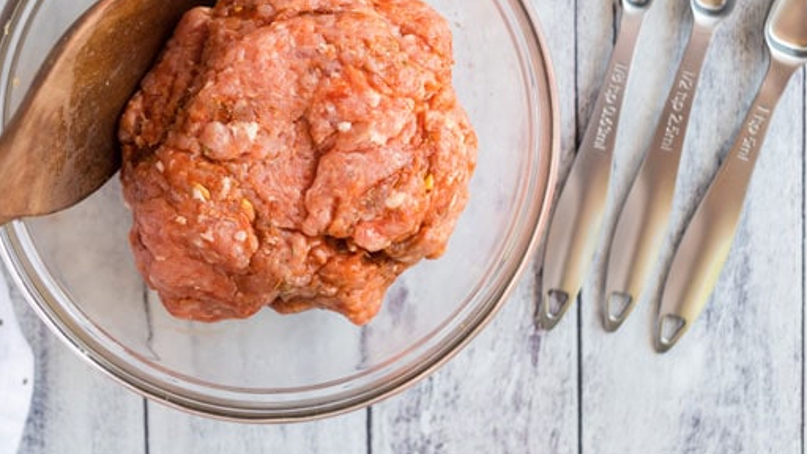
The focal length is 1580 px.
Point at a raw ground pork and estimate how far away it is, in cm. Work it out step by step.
Location: (293, 147)
Endpoints: (164, 305), (416, 2)
Apparent span = √((416 − 164)² + (305 − 2)²) = 394 px
True span ≈ 11.8 cm
Depth = focal length × true span / apparent span = 1580 × 11.8 / 394 = 47.3 cm
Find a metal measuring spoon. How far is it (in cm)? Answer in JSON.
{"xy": [669, 134], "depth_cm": 56.5}
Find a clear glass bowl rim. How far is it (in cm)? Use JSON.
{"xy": [180, 385], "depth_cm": 52.9}
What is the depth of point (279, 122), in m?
0.47
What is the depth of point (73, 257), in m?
0.53
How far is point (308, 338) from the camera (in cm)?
53.4
